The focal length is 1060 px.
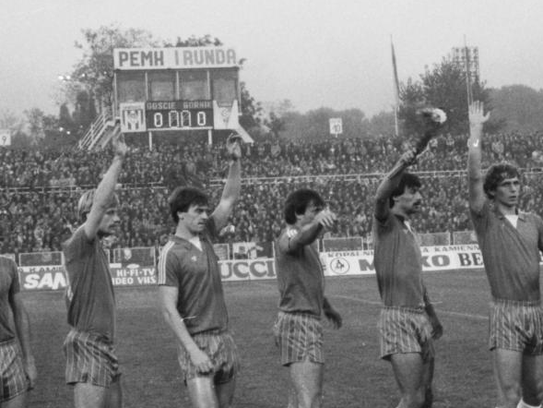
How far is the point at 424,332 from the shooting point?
771 centimetres

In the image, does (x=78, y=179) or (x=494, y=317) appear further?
(x=78, y=179)

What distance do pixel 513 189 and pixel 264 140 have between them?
6393 centimetres

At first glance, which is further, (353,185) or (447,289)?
(353,185)

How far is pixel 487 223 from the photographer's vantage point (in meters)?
7.89

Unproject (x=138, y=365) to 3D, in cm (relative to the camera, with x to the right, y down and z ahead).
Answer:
(-199, 242, 1622)

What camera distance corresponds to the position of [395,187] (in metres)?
7.71

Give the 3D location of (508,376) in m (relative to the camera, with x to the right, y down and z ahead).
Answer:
(1.70, 1.23, 7.60)

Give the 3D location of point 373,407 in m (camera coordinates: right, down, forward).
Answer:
(1.10, 2.18, 11.44)

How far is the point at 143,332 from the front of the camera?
2096 cm

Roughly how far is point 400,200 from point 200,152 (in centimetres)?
4463

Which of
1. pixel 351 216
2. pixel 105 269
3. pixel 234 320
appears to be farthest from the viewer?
pixel 351 216

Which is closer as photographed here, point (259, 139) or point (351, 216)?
point (351, 216)

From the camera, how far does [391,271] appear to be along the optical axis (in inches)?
307

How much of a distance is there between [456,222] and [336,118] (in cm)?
1606

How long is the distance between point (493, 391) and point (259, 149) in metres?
43.4

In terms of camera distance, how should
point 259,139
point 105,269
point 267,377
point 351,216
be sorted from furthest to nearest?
point 259,139
point 351,216
point 267,377
point 105,269

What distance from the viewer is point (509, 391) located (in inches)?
299

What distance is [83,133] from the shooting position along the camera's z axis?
3079 inches

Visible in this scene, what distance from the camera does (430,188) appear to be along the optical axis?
4746 centimetres

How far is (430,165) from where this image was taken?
50.4 meters

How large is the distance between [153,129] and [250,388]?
4390 centimetres

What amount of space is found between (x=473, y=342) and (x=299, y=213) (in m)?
10.1
